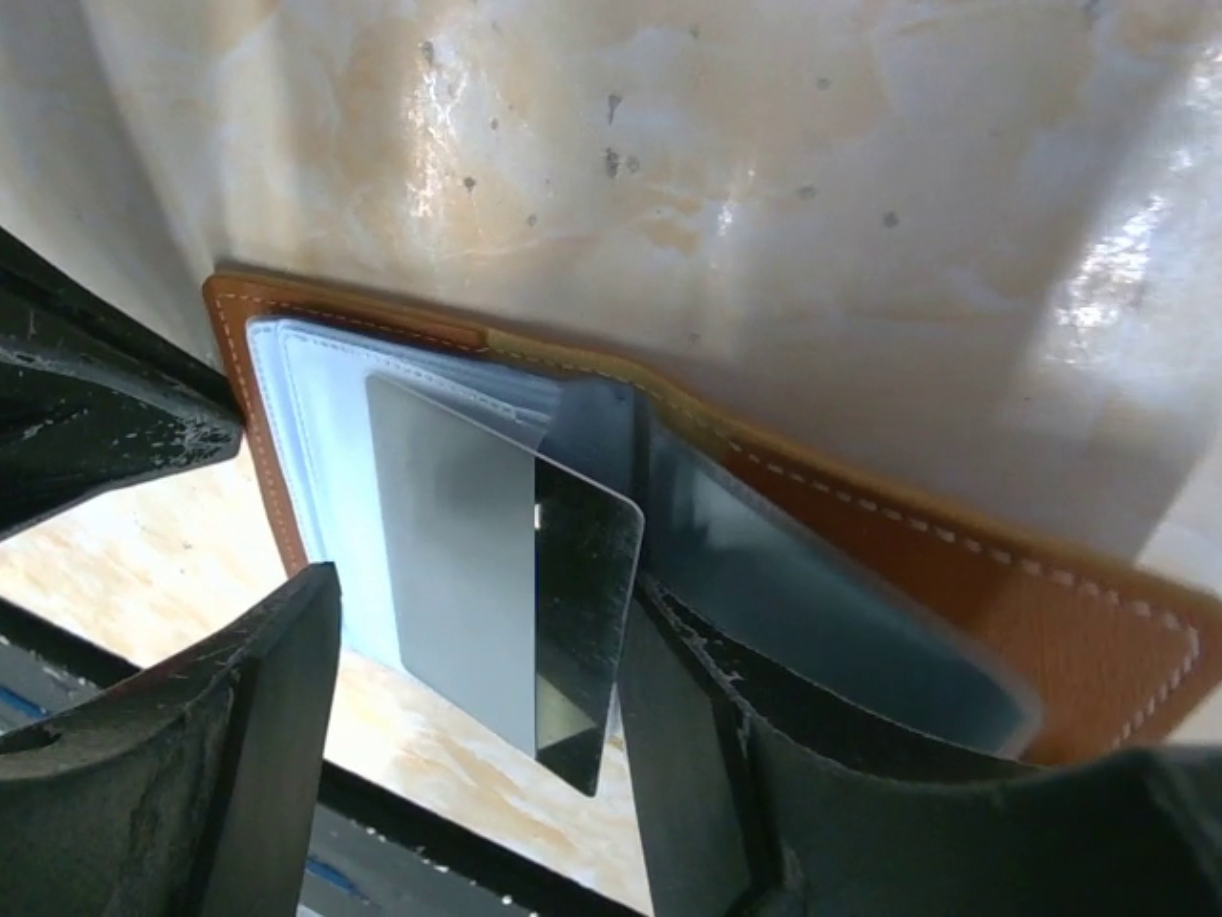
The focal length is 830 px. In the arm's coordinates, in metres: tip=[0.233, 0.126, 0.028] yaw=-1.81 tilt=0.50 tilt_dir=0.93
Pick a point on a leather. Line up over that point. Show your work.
Leather: at (1123, 644)
Going straight down, the gripper lands at: (478, 573)
Offset right in the image ~ 0.096 m
Offset up in the image ~ 0.019 m (measured in the arm's xy plane; from this camera angle, the point appears below the landing spot)
Image right, in the arm's axes = (cos(yaw), sin(yaw)) = (cos(-1.81), sin(-1.81)) = (-0.237, -0.972)
Image up, in the arm's axes = (-sin(yaw), cos(yaw)) = (0.972, -0.237)
Move = offset right * image right + offset up * image up = 0.096 * (-0.237, -0.972) + 0.019 * (0.972, -0.237) = (-0.004, -0.098) m
New position = tip + move = (0.233, 0.126) + (-0.004, -0.098) = (0.229, 0.028) m
Distance to move = sqrt((-0.004)**2 + (-0.098)**2) = 0.098 m
Lined up before the move (within 0.02 m)? 0.098 >= 0.02, so no
